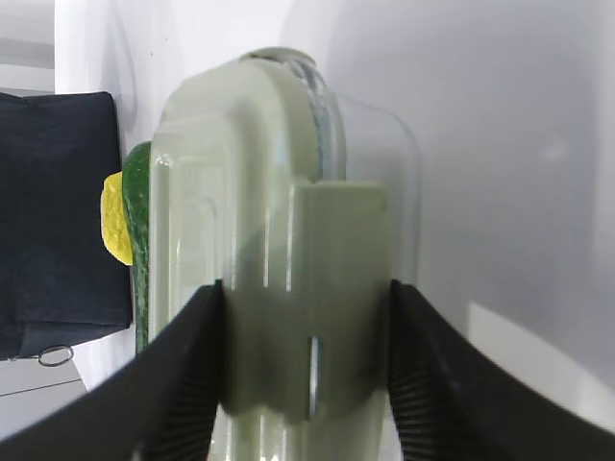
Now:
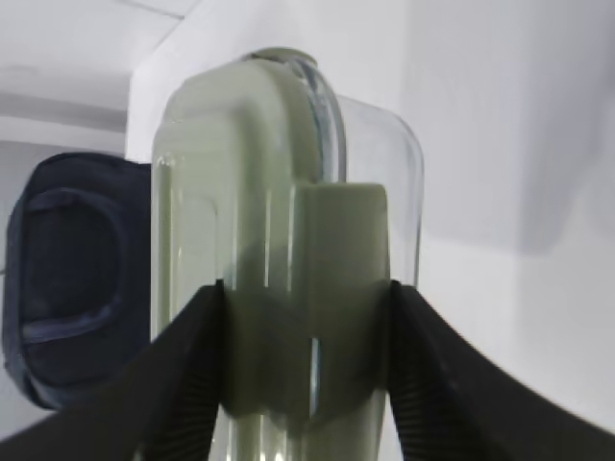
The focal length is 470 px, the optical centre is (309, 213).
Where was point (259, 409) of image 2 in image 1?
moved
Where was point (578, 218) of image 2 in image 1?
[367, 132]
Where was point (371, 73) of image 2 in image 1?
out of view
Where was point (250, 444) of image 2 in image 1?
moved
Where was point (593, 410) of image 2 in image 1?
hidden
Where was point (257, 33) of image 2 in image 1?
out of view
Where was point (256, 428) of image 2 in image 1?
moved
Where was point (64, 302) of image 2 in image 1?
out of view
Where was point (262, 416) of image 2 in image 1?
moved
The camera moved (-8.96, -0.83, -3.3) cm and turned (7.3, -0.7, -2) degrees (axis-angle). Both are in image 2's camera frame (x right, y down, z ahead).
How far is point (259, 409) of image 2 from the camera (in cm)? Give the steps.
In image 1: it moved, so can't triangulate
Depth ≈ 11.0 cm
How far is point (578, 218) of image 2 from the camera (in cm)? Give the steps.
In image 1: (367, 132)
Lens distortion: small
Corrected for the turn = (367, 132) rotated by (-7.3, 0.7, 2) degrees = (374, 195)
Parallax in x = 374 - 578 = -204 px
Pixels from centre = 374 - 309 = 65 px
Depth = (focal length · move right - pixels from centre · move ahead) / parallax = (470 · (-8.96) - 65 · (-3.3)) / (-204) = (-4211.2 - (-214.5)) / (-204) = -3996.7 / (-204) = 19.6 cm
